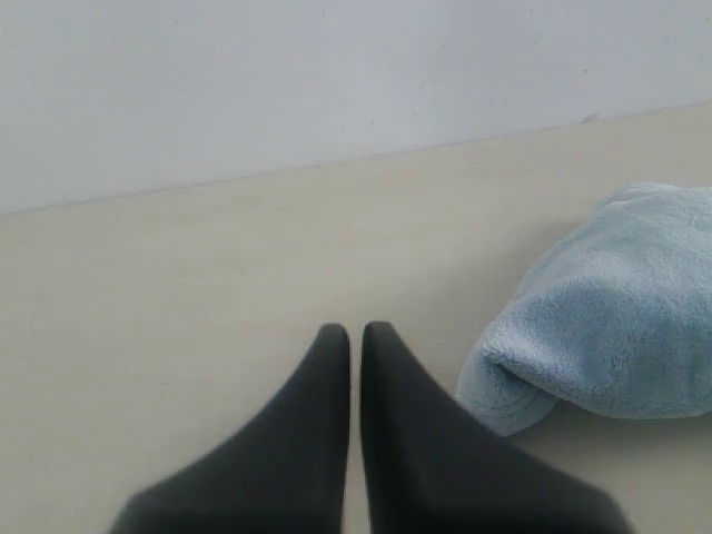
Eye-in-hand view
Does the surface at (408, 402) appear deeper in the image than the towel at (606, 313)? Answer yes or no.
No

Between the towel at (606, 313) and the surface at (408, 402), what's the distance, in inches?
8.9in

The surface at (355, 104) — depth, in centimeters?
66.5cm

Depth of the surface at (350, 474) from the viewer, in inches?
12.6in

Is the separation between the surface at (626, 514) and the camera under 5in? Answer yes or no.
No

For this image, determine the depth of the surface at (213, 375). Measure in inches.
15.6in

